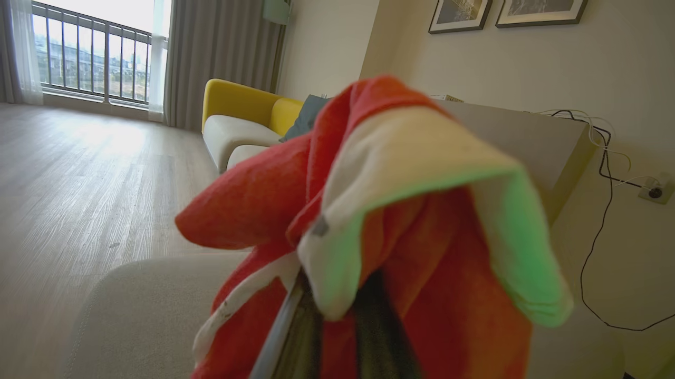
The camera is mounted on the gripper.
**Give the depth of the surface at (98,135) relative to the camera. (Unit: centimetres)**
200.9 cm.

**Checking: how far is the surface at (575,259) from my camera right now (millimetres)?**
1009 mm.

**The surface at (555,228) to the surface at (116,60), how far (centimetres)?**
387.6 cm.

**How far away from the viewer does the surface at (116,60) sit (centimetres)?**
263.0 cm.

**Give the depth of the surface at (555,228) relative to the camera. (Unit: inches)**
42.0 in.

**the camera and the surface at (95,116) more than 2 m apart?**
Yes.

